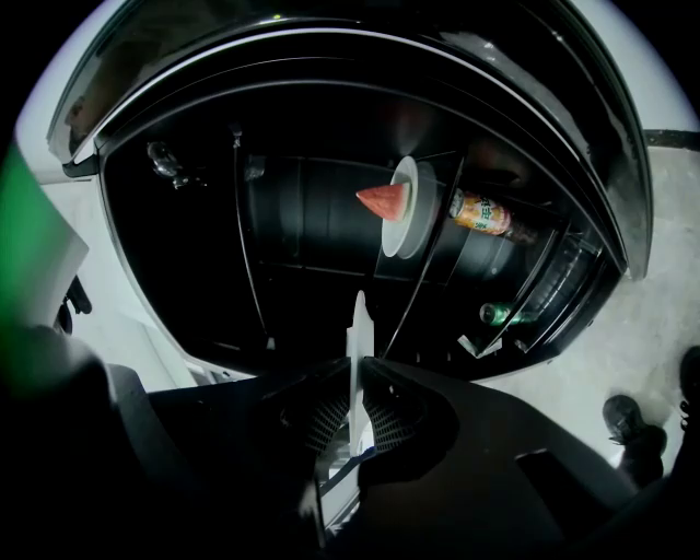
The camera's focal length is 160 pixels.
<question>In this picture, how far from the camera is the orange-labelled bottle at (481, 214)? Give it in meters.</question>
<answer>0.228 m</answer>
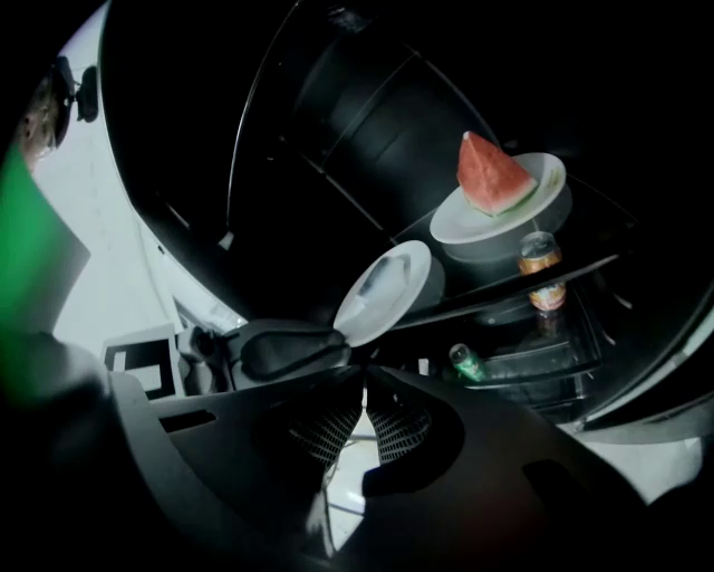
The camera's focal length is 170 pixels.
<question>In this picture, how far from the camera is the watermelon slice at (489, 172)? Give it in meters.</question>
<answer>0.099 m</answer>
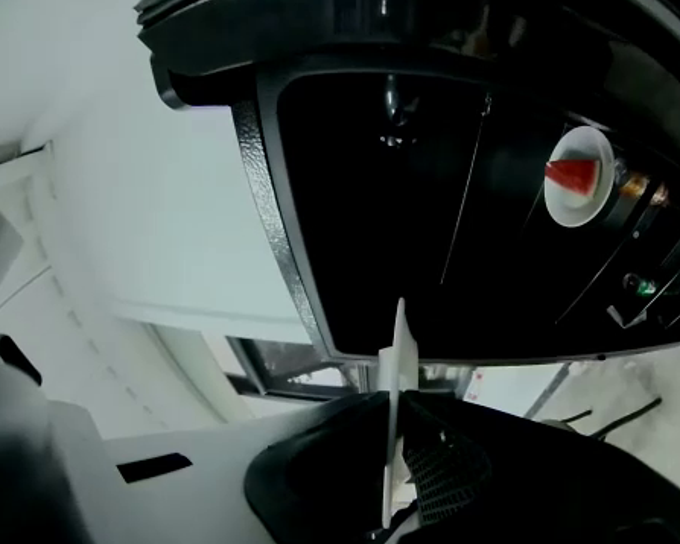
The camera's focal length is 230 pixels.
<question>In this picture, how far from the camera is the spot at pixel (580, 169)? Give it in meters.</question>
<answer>0.173 m</answer>
